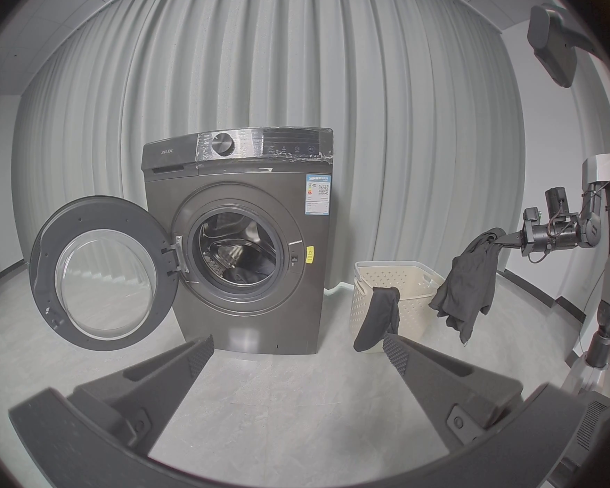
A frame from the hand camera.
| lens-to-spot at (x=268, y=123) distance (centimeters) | 85 |
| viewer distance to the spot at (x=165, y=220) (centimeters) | 49 |
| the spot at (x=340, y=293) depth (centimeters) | 120 |
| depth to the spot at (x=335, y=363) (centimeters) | 68 |
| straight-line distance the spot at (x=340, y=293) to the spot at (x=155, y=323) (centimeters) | 105 |
